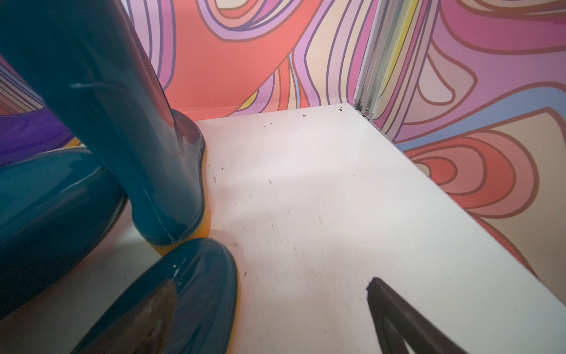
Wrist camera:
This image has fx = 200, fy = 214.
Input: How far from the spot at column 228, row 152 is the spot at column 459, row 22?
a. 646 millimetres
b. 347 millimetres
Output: b
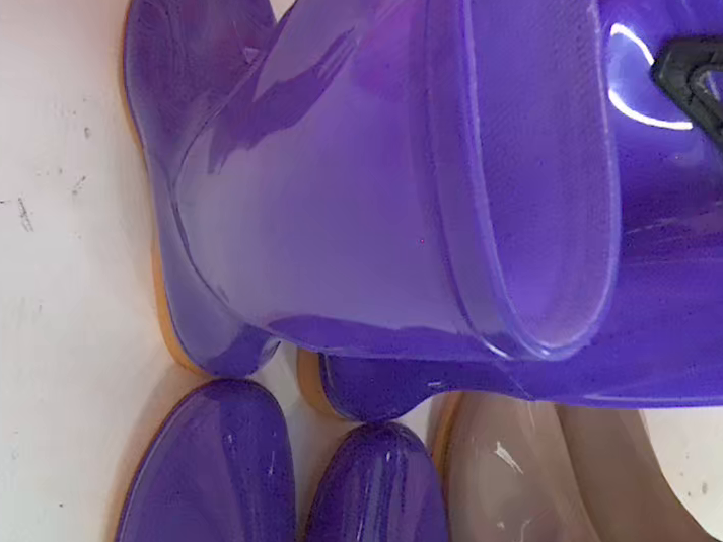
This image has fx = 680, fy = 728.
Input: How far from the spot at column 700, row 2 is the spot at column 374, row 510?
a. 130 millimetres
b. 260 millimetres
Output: b
